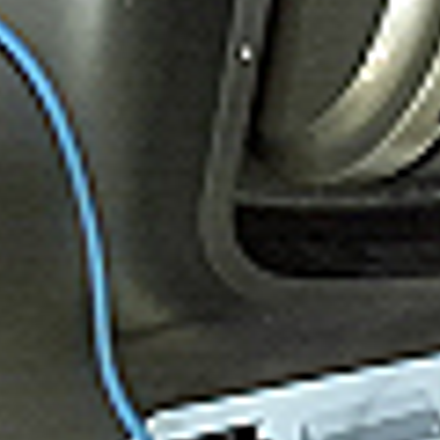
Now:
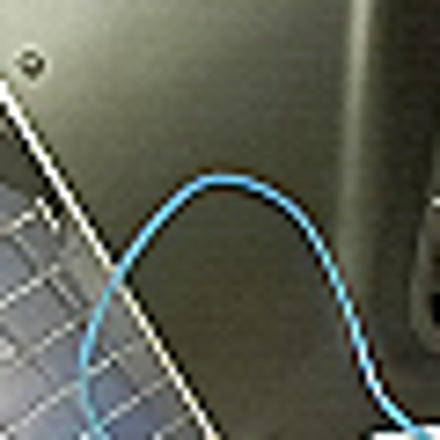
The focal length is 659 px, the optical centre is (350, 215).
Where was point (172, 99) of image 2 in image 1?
out of view
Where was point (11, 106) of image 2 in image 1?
out of view
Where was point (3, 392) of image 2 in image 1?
out of view
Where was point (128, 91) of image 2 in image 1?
out of view
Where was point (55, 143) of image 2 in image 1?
out of view
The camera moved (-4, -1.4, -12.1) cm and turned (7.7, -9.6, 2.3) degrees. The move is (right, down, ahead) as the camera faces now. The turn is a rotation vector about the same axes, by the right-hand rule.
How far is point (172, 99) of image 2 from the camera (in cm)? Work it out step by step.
In image 1: out of view, so can't triangulate
Depth by eye ≈ 28.2 cm
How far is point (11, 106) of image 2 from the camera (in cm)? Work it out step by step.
In image 1: out of view, so can't triangulate
Depth by eye ≈ 25.3 cm
